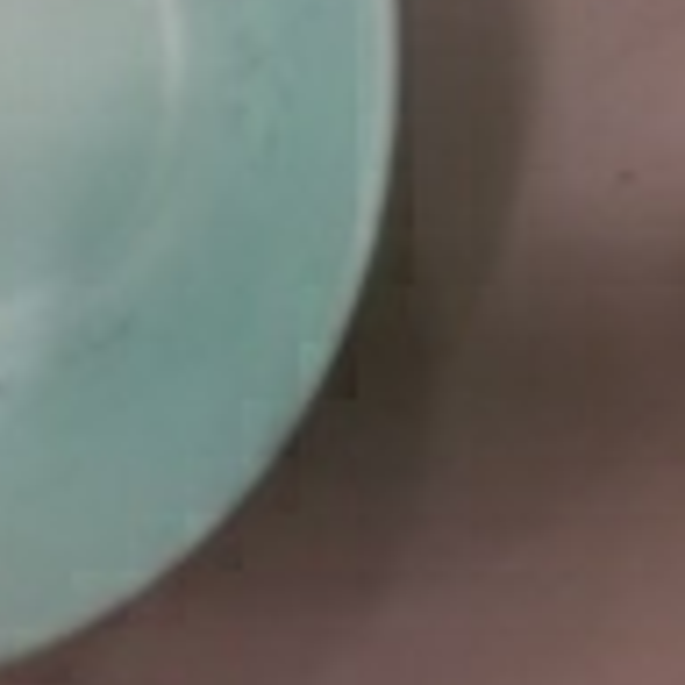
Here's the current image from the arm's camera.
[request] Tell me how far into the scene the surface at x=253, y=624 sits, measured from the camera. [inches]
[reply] 6.2 in
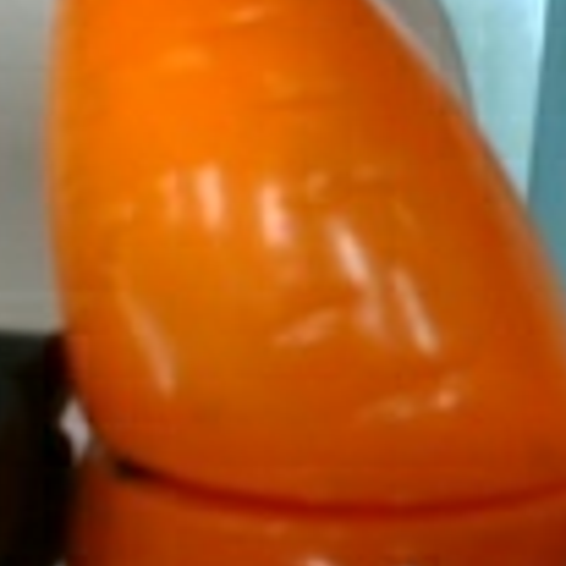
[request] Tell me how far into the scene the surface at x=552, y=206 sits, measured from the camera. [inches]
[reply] 7.3 in
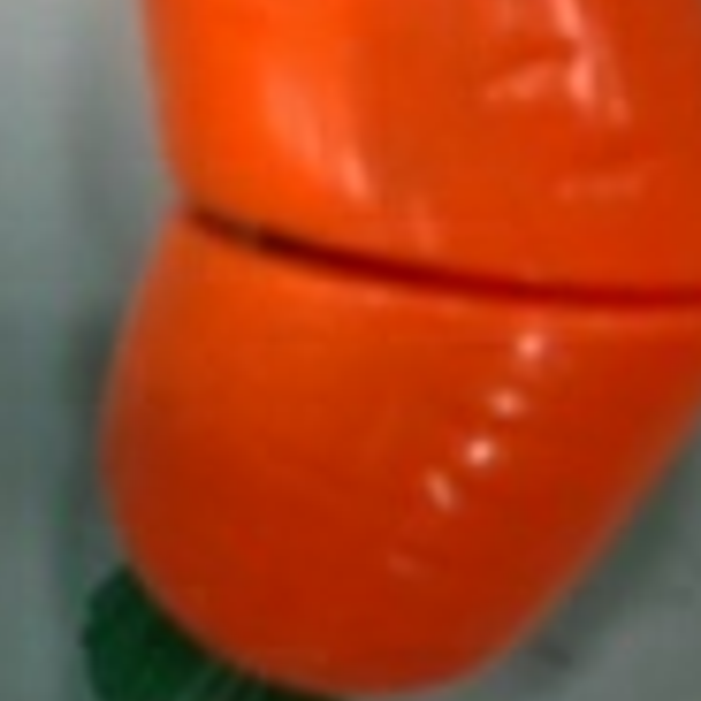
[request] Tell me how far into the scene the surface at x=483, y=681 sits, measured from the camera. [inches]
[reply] 3.7 in
